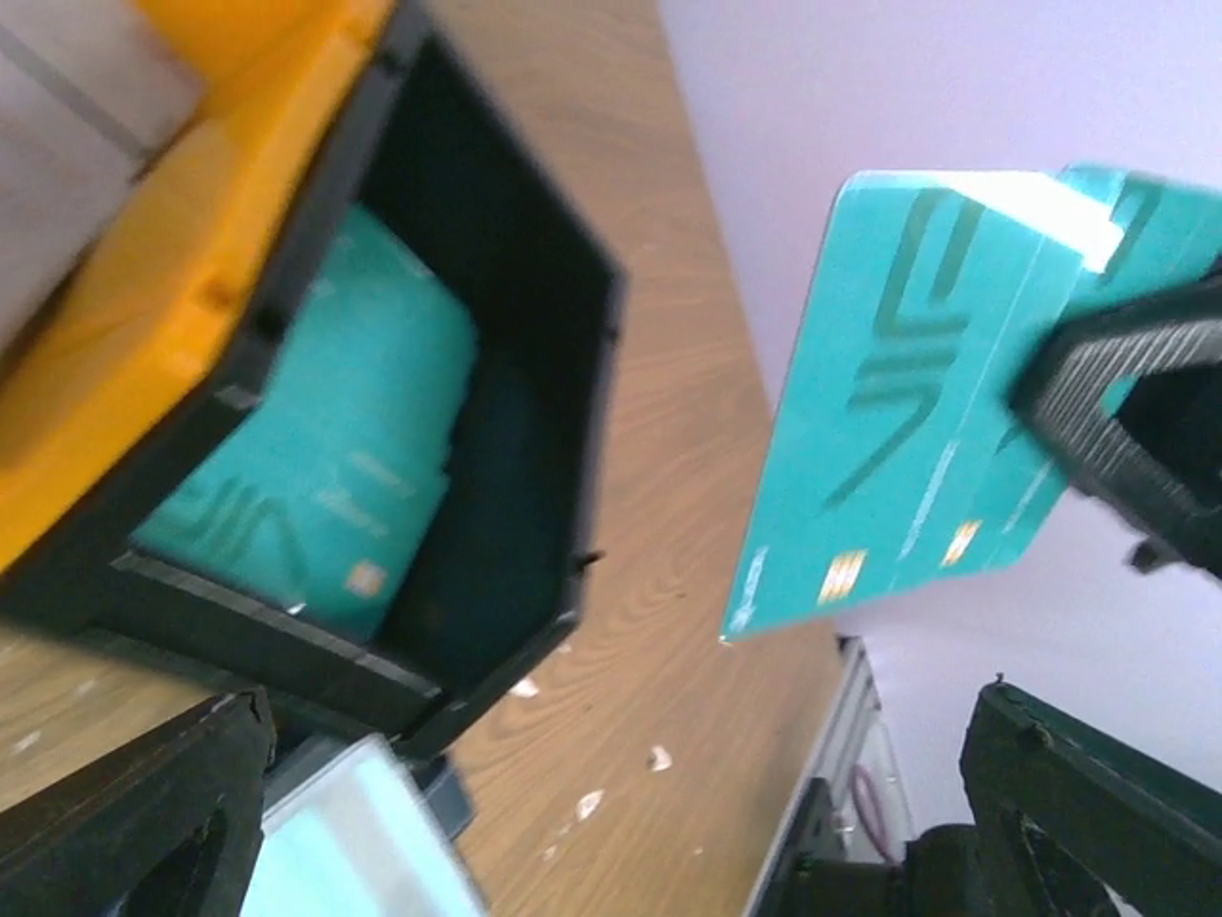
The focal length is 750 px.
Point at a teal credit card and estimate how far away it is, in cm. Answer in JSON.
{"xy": [940, 262], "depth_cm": 10.7}
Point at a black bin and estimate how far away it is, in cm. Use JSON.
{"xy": [417, 148], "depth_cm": 23.7}
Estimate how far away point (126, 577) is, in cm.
14.4
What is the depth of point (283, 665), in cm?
17.5
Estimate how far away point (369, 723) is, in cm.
19.8
